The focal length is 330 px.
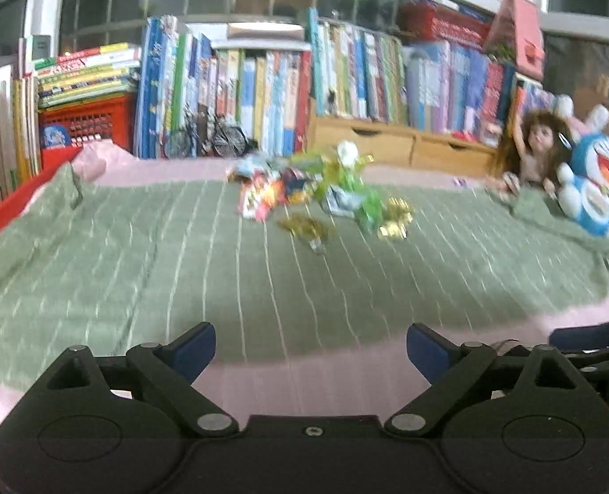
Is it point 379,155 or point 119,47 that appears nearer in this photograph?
point 119,47

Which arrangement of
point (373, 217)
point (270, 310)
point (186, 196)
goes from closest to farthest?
point (270, 310), point (373, 217), point (186, 196)

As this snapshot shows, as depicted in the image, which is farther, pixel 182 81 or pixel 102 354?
pixel 182 81

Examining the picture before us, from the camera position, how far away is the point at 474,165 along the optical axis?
2.411 feet

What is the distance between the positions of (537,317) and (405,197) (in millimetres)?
304

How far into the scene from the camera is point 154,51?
50.1 centimetres

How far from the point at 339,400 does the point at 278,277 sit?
0.453ft

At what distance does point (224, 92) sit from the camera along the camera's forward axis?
1.998 feet

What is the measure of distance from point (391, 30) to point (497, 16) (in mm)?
369

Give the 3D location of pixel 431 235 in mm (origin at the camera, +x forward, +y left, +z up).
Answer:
(417, -168, 16)

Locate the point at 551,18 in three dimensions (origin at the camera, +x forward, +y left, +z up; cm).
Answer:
(59.8, -73.5, 69.1)

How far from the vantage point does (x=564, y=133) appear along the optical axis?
1.785 ft

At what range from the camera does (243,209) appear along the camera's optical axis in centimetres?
41.6

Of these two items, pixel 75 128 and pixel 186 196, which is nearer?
pixel 186 196

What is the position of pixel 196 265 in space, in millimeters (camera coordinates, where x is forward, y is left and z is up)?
(312, 105, -18)

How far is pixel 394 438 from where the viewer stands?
5.4cm

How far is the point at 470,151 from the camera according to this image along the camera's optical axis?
71.6 centimetres

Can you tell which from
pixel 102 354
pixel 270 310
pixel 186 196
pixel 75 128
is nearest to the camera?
pixel 102 354

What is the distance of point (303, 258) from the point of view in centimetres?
34.0

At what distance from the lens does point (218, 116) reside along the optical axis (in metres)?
0.63

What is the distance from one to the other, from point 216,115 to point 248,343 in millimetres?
533

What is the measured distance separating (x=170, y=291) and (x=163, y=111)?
0.46m

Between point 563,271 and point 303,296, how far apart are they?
386 mm
